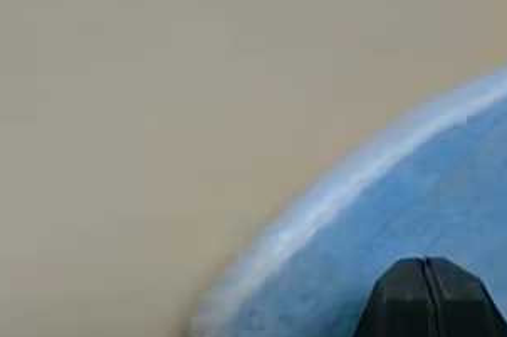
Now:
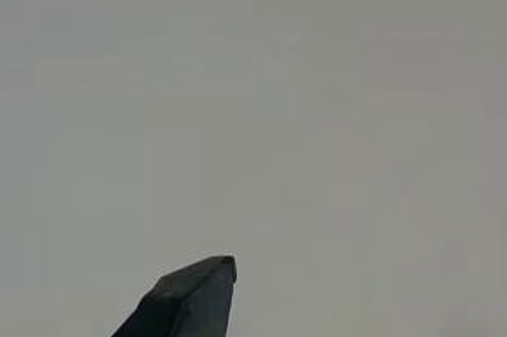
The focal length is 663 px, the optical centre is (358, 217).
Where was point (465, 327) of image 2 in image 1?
out of view
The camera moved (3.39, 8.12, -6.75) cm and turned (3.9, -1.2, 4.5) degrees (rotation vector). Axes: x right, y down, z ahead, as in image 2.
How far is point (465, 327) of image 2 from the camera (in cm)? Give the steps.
Same point in image 1: out of view, so can't triangulate
Estimated depth ≈ 18.5 cm
